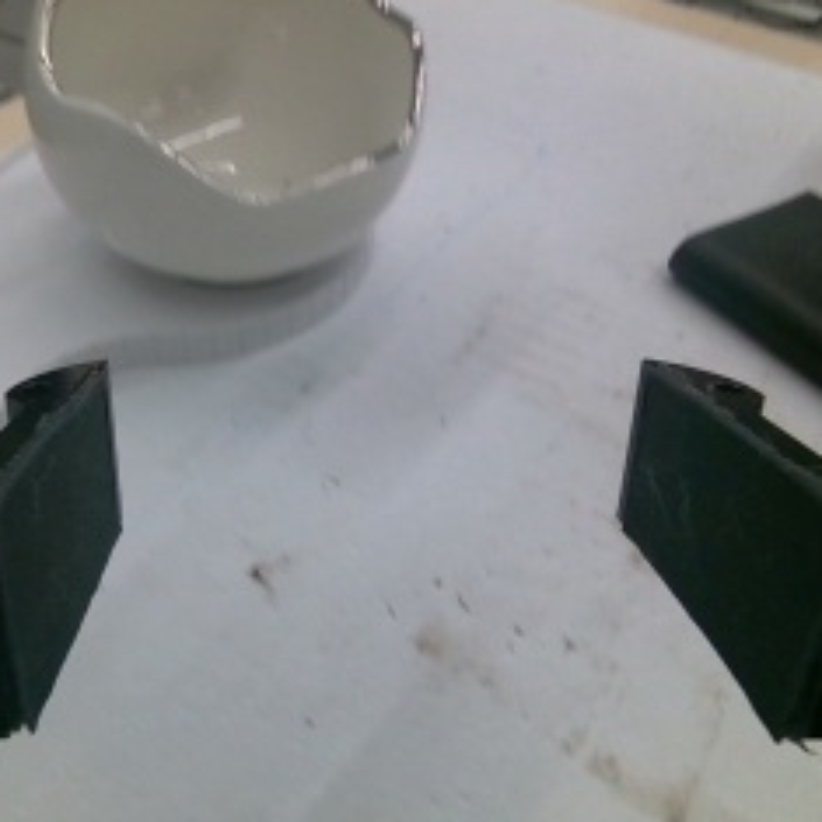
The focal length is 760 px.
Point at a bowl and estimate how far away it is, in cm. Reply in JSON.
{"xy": [225, 96], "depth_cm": 31.3}
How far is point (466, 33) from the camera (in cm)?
49.2
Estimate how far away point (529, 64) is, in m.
0.463
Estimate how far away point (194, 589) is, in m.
0.215
